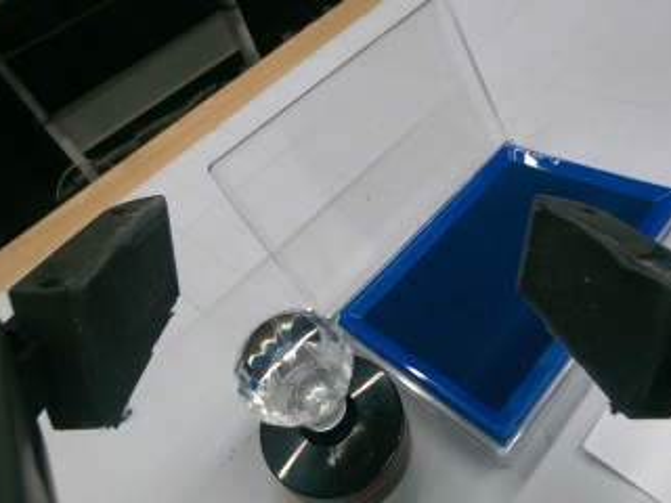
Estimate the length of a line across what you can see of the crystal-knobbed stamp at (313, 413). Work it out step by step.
Physical size ~ 5.0 cm
Opposite edges: (261, 433), (390, 384)
Apparent size = sqrt((390 - 261)**2 + (433 - 384)**2) = 138 px
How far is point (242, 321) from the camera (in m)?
0.233
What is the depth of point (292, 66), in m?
0.440
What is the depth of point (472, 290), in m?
0.187
